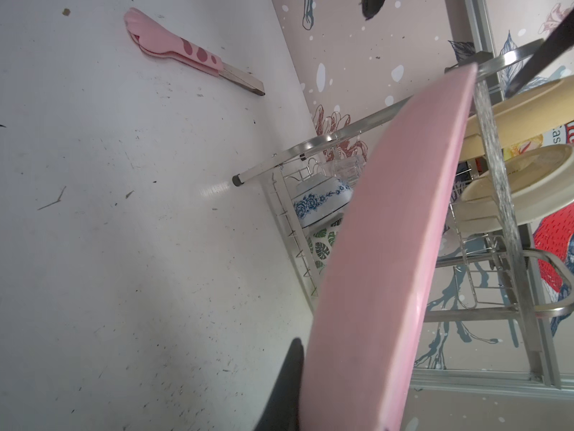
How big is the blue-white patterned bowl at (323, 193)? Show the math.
Actual span ~ 8.2 cm
Edge pixels: (295, 209), (344, 181)
Apparent span = sqrt((344 - 295)**2 + (209 - 181)**2) = 56 px
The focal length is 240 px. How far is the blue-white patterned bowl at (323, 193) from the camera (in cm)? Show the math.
Depth = focal length * actual span / apparent span = 240 * 8.2 / 56 = 35.1 cm
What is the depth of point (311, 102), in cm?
70.0
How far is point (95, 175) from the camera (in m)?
0.224
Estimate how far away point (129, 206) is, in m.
0.242
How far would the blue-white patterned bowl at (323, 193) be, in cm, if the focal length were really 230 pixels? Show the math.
Depth = focal length * actual span / apparent span = 230 * 8.2 / 56 = 33.7 cm
